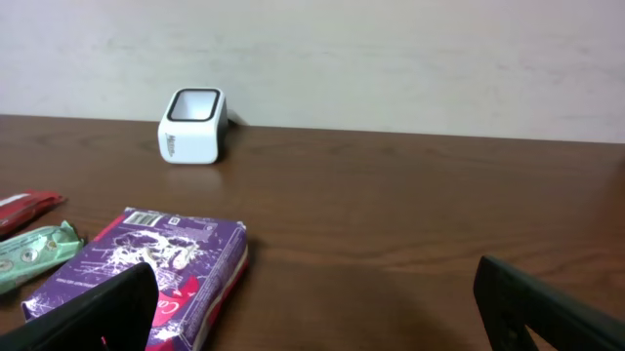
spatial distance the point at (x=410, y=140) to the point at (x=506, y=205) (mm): 204
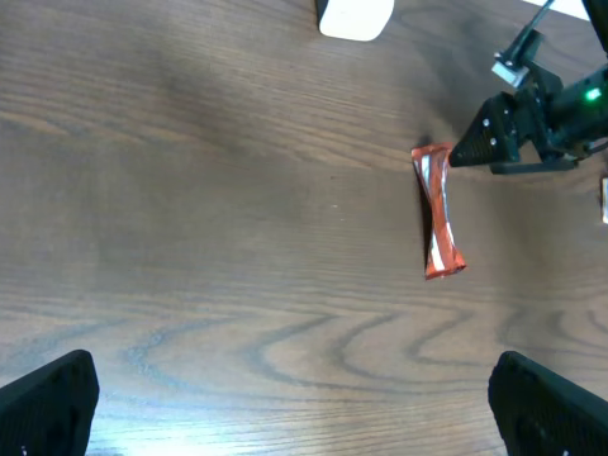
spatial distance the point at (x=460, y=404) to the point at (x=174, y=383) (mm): 335
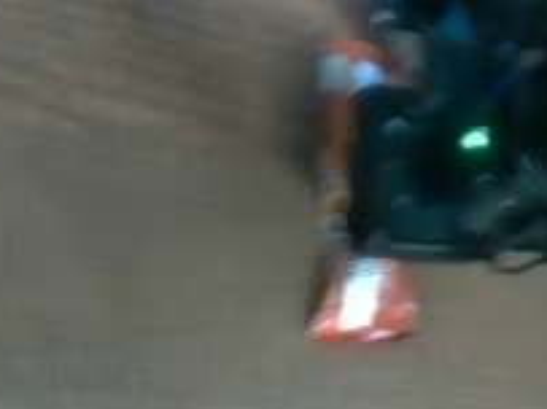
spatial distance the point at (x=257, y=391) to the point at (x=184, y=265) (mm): 73
